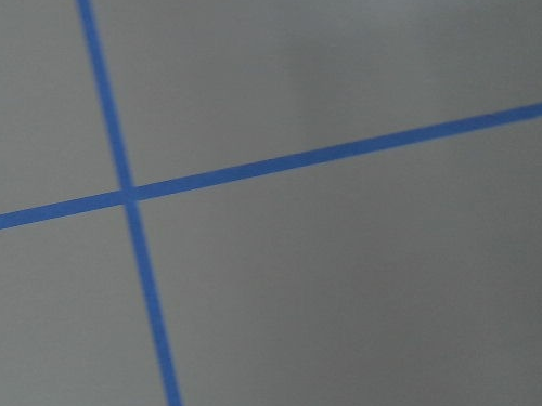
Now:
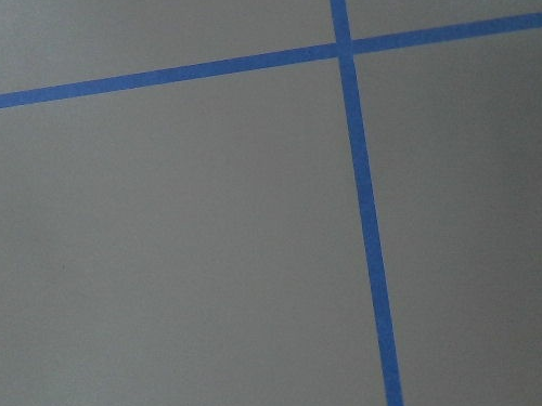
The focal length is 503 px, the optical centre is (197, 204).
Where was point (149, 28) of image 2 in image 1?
out of view
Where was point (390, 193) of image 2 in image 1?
[182, 329]
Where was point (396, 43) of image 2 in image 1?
[176, 187]
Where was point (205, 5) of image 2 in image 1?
out of view
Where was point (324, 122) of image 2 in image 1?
[116, 266]
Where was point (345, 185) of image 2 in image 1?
[139, 325]
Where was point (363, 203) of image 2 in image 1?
[158, 340]
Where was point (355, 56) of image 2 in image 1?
[140, 201]
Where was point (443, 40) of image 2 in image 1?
[219, 181]
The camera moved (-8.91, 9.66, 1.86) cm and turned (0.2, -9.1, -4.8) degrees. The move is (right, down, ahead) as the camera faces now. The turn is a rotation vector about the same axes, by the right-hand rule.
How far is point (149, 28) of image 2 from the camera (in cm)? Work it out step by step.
Match in image 1: out of view, so can't triangulate
Estimated depth ~ 35.4 cm
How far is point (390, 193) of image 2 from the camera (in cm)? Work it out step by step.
Match in image 1: (182, 329)
Lens distortion: small
With the camera's turn undone = (182, 329) rotated by (-0.2, 9.1, 4.8) degrees = (252, 333)
Disparity in y = 333 - 193 = 140 px
Pixels from centre = 333 - 204 = 129 px
Depth = (focal length * move down - pixels from centre * move ahead) / disparity = (503 * 9.66 - 129 * 1.86) / 140 = (4858.98 - 239.94) / 140 = 4619.04 / 140 = 33.0 cm
